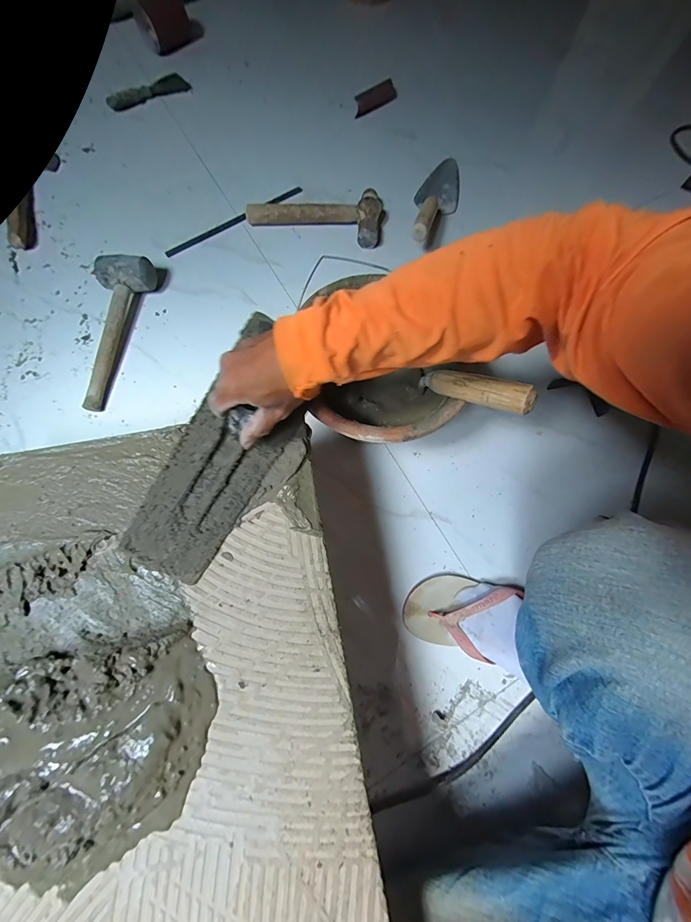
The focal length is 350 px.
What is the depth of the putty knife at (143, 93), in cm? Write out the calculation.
Edges: (107, 105), (186, 81)
True size across the line of sight ≈ 20.6 cm
Size in the image = √((186 - 107)² + (105 - 81)²) = 83 px
Distance from the camera = focal length × true size / size in the image = 350 × 20.6 / 83 = 86.9 cm
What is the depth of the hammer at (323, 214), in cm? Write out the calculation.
Edges: (246, 206), (380, 233)
True size across the line of sight ≈ 29.2 cm
Size in the image = √((380 - 246)² + (233 - 206)²) = 137 px
Distance from the camera = focal length × true size / size in the image = 350 × 29.2 / 137 = 74.6 cm
